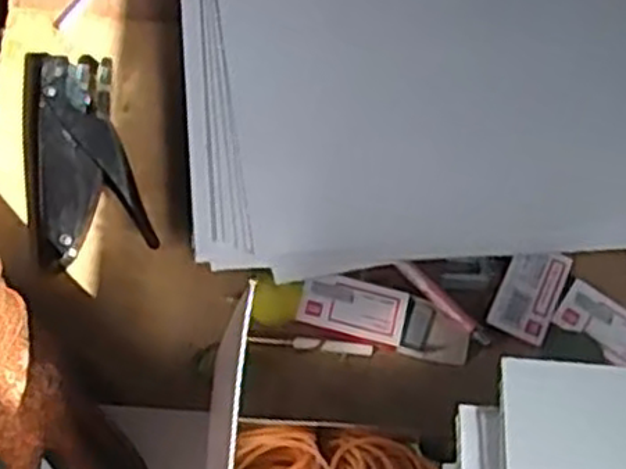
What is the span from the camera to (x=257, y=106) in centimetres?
64.1

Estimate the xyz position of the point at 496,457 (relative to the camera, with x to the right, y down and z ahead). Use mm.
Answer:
(79, 96, 395)

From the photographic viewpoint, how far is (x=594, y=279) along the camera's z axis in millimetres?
631

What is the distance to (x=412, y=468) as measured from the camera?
0.505 m

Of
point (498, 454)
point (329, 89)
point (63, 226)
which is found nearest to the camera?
point (498, 454)

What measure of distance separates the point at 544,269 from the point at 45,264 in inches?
13.14

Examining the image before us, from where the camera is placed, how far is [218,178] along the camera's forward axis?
59.9cm

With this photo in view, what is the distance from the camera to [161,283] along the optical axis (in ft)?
1.993

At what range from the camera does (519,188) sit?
0.645 metres

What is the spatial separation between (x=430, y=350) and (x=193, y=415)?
6.37 inches

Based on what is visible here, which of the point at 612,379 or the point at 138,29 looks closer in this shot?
the point at 612,379

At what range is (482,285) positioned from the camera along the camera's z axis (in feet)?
2.041

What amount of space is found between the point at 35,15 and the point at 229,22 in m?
0.153

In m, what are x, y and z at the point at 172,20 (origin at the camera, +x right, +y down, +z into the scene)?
(-0.104, -0.159, 0.678)

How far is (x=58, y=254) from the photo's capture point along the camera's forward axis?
1.966 feet

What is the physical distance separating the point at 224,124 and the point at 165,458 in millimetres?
224

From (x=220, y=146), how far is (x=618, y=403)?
1.029 ft

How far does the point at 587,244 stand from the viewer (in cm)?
61.9

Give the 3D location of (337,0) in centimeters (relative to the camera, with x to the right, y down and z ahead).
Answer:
(1.8, -17.0, 67.3)

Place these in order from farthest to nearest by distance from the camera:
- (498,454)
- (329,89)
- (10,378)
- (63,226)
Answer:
(329,89) > (63,226) > (10,378) > (498,454)

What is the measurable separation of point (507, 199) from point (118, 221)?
0.879 ft

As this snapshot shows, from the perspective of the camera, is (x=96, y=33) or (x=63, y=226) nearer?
(x=63, y=226)
